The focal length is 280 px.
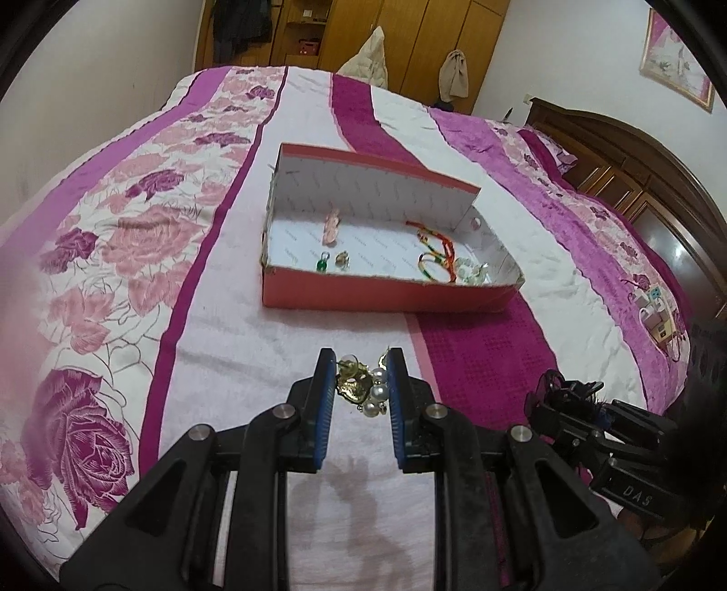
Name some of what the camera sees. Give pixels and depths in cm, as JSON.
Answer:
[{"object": "earring", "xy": [363, 389], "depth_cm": 11.0}, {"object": "red box", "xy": [363, 296], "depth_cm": 22.8}, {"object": "floral bedspread", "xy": [136, 237], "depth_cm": 23.6}]

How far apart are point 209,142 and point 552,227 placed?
2.705 feet

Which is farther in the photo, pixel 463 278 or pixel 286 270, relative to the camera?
pixel 463 278

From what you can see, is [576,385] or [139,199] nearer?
[576,385]

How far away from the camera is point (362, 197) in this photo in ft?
1.122

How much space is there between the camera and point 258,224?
294mm

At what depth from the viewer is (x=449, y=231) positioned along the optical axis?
0.401 m

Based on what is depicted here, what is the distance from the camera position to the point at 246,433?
6.7 centimetres

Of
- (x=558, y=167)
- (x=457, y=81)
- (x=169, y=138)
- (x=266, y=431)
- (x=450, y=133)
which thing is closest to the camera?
(x=266, y=431)

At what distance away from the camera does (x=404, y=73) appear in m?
1.970

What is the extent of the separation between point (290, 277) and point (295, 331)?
44 millimetres

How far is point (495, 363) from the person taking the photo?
24.0cm

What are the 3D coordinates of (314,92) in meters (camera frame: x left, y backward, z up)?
(0.176, -0.896, 0.784)

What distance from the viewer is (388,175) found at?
0.320 metres

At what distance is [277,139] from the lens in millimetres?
512

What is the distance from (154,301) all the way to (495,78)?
9.832ft

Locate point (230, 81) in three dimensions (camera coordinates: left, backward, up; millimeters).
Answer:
(513, -793, 833)

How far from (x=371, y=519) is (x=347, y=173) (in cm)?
33.4
